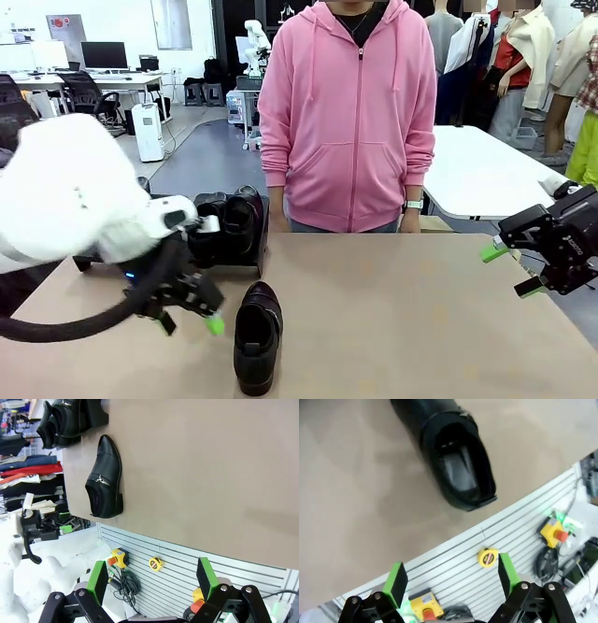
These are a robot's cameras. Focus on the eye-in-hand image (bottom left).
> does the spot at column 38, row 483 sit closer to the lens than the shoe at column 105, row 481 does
no
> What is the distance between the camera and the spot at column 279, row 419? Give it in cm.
approximately 19.7 cm
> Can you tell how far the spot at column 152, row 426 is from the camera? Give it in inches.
approximately 15.6 in
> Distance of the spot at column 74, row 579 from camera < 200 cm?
yes
